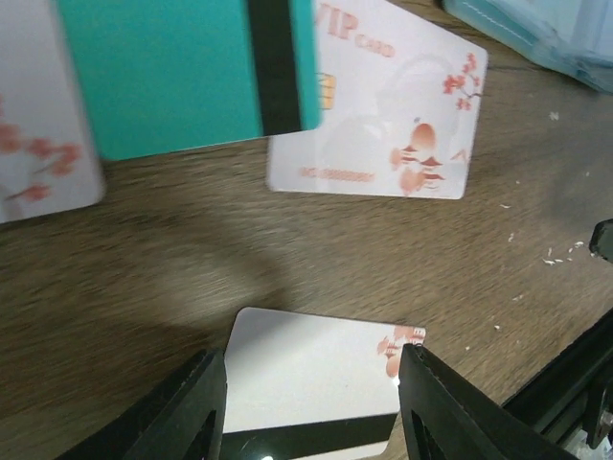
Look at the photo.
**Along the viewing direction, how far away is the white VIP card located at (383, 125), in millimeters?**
113 mm

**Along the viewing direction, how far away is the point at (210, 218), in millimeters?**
88 mm

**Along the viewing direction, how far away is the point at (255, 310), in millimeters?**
101 mm

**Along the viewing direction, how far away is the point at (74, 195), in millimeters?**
70 mm

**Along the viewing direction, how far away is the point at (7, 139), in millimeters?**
63 mm

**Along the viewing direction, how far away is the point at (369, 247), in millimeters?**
121 mm

